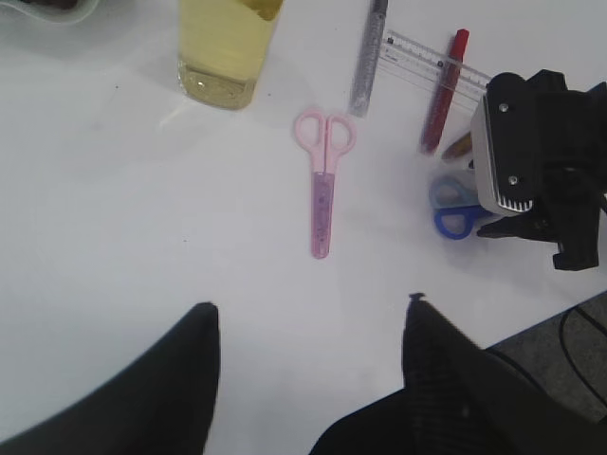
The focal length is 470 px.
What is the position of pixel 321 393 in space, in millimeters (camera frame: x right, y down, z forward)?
(14, 133, 344)

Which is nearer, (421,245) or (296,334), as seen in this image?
(296,334)

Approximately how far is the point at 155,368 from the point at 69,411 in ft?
0.05

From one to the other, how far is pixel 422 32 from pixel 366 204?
179 mm

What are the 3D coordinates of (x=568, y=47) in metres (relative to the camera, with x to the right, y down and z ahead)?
(0.270, -0.168, 0.480)

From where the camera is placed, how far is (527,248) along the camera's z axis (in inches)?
16.43

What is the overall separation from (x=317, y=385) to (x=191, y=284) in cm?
11.8

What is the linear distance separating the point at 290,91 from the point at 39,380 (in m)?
0.28

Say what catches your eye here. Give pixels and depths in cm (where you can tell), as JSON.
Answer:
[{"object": "clear ruler", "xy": [427, 59]}, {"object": "silver glue tube", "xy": [369, 57], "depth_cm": 40.7}]

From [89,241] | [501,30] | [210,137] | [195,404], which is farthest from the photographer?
[501,30]

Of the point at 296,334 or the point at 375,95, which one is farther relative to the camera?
the point at 375,95

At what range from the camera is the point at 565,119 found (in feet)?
0.91

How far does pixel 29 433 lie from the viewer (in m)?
0.07

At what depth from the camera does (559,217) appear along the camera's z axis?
0.924 feet

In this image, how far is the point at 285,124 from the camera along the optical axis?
0.38m

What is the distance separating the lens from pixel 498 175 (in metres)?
0.27

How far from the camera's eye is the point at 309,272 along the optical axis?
0.36m

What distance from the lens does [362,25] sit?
422 mm
